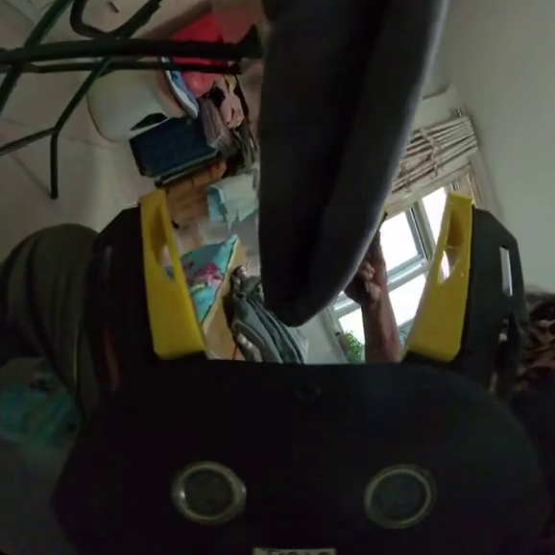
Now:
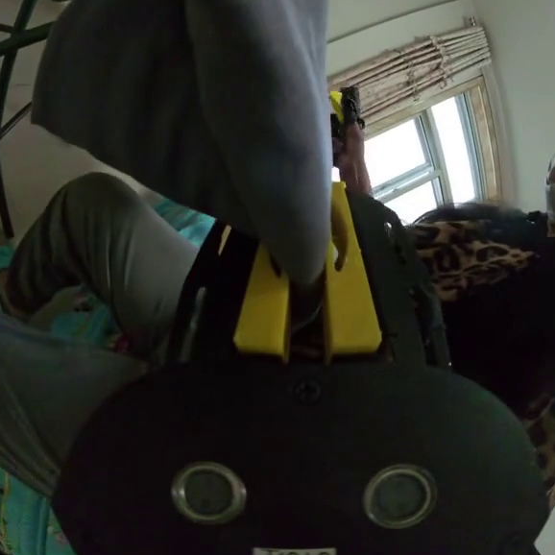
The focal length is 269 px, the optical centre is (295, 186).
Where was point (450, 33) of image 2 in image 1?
[439, 124]
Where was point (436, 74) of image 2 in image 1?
[427, 165]
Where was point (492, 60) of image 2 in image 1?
[479, 147]
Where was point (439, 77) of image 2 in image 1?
[430, 167]
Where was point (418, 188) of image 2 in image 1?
[411, 281]
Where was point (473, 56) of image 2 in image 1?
[461, 145]
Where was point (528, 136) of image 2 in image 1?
[519, 217]
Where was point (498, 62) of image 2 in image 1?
[485, 149]
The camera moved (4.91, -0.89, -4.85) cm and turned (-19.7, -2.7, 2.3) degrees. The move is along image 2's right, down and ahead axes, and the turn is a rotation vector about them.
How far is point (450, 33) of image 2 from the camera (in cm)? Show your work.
Match in image 1: (439, 124)
Lens distortion: too large to triangulate
Depth by eye ≈ 233.3 cm
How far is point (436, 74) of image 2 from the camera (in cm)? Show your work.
Match in image 1: (427, 165)
Lens distortion: too large to triangulate
Depth by eye ≈ 241.6 cm
